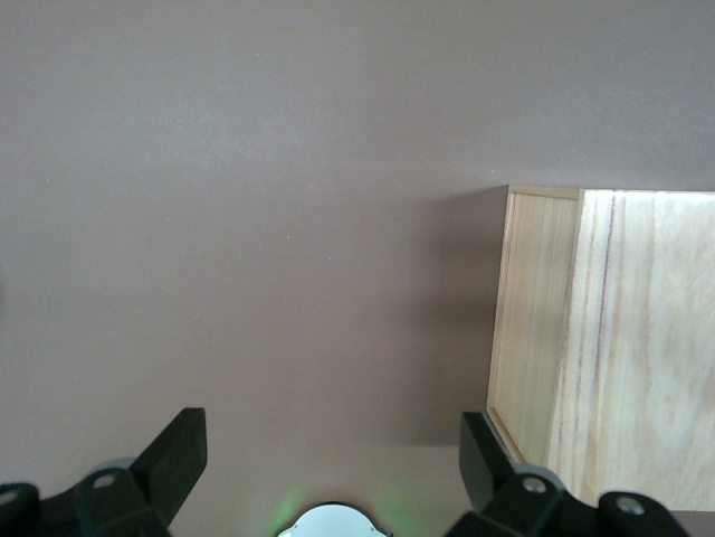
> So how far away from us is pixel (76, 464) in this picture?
69.6 cm
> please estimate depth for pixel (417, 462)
69.5 cm
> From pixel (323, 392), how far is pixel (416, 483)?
22.0 cm
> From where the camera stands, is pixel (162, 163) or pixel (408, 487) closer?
pixel (162, 163)
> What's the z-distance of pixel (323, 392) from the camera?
67.0 cm
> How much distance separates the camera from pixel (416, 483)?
70.3 cm
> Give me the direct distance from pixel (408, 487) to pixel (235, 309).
40.1 cm
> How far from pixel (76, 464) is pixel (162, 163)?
50.7 cm
